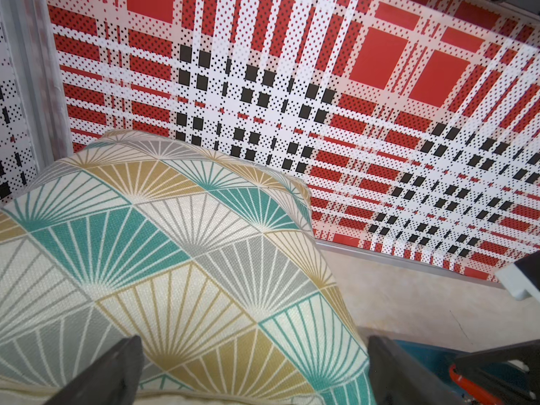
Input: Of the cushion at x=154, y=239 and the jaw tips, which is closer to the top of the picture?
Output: The cushion at x=154, y=239
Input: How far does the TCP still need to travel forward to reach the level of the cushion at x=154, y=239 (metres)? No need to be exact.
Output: ~0.11 m
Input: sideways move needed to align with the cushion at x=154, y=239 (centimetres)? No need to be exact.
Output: Left by 8 cm
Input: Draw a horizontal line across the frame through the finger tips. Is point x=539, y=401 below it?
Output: Yes
